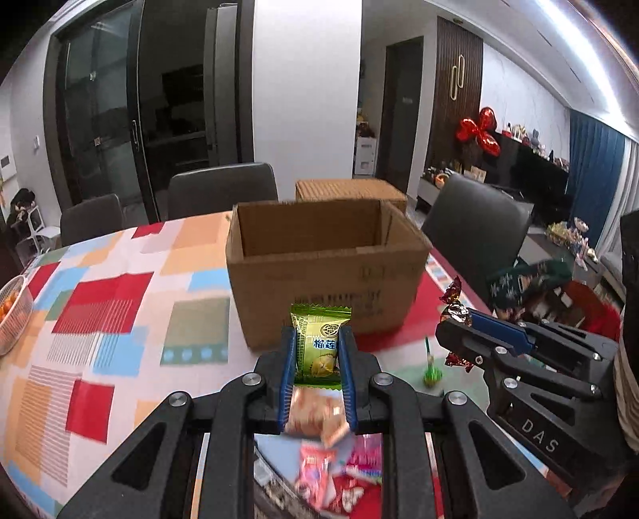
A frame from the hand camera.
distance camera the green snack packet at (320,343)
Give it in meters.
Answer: Somewhere near 0.119 meters.
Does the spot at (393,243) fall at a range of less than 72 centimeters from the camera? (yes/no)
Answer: yes
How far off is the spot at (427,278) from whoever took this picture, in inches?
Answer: It's 17.9 inches away.
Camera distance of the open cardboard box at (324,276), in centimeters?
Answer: The depth is 25.7 centimeters.
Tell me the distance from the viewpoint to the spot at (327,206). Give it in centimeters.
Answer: That's 36.5 centimeters.
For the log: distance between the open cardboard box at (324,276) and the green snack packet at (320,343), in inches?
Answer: Roughly 5.6 inches in a straight line.
